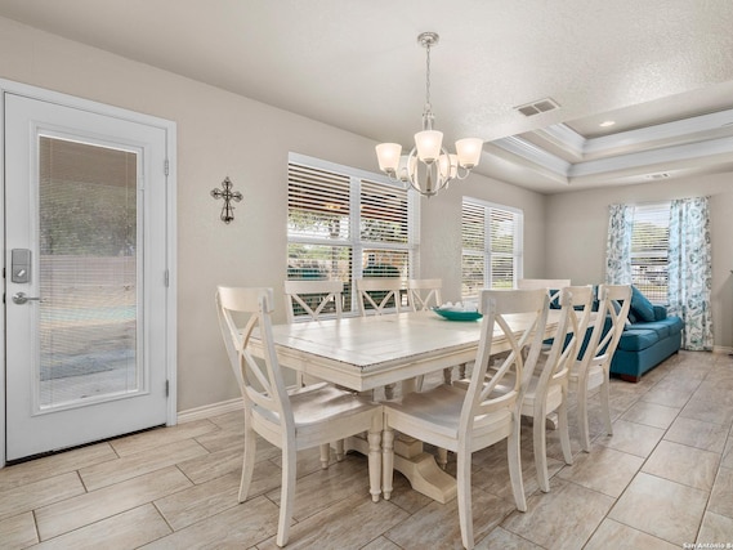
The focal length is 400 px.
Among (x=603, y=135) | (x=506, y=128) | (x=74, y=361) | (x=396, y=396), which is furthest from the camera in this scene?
(x=603, y=135)

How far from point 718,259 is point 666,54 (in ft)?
13.5

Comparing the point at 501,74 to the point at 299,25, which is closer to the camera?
the point at 299,25

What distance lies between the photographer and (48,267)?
2.37m

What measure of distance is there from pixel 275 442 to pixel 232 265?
1.73 metres

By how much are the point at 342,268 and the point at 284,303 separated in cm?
69

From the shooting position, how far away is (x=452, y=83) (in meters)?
2.85

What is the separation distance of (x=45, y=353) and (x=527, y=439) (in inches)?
116

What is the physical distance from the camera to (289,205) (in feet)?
11.3

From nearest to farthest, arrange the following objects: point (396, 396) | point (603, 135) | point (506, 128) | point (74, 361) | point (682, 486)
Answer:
point (682, 486)
point (74, 361)
point (396, 396)
point (506, 128)
point (603, 135)

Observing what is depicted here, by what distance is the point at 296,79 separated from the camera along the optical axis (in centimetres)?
283

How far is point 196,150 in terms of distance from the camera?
2897 mm

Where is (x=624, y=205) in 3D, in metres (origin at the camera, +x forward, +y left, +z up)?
(5.91, -3.89, 1.05)

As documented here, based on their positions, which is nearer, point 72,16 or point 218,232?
point 72,16

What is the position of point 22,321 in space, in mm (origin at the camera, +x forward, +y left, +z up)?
(2293, 1898, -256)

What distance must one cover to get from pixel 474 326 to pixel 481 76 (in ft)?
5.68

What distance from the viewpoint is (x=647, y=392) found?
3474 millimetres

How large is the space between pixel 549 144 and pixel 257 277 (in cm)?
390

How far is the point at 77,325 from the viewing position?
2.47m

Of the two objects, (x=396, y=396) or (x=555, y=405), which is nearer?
(x=555, y=405)

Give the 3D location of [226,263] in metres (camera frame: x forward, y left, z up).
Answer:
(3.05, 1.05, 0.09)

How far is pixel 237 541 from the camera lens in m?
1.61

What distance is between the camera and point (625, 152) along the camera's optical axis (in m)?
5.15
